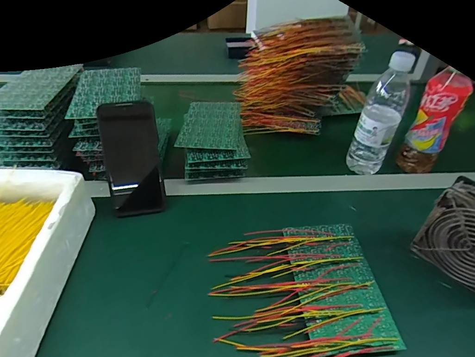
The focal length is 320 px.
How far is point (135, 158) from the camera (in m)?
0.472
